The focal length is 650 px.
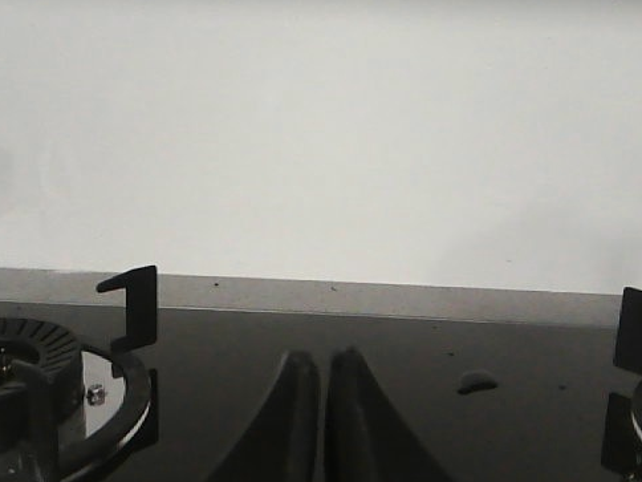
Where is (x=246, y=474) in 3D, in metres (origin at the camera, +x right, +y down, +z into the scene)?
(-0.008, 0.026, 0.076)

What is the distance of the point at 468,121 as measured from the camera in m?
0.55

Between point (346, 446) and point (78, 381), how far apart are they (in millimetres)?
302

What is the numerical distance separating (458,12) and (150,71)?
259 millimetres

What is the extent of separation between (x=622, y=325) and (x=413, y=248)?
8.51 inches

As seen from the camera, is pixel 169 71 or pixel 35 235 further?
pixel 35 235

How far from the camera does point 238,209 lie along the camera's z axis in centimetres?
57.6

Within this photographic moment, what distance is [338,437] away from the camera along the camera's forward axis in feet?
0.29

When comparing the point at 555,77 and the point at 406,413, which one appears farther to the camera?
the point at 555,77

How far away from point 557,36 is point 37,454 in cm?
47.4

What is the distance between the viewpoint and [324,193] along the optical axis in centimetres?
57.0

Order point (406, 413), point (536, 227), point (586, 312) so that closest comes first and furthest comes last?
point (406, 413)
point (586, 312)
point (536, 227)

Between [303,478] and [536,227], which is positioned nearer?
[303,478]

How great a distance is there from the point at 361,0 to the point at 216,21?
0.12 metres

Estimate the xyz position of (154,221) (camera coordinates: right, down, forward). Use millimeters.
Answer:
(-148, -18, 581)

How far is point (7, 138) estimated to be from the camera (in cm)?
56.5

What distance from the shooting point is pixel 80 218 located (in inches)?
22.93

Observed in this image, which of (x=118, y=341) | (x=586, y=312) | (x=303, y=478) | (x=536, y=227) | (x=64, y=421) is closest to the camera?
(x=303, y=478)

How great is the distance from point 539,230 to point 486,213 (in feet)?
0.16

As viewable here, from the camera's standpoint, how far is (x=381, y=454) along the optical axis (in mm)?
80

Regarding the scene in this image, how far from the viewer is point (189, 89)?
1.797ft

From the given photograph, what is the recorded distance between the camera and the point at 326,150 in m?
0.56

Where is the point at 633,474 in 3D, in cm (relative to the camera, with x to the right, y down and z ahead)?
(14.8, 11.0, 31.6)
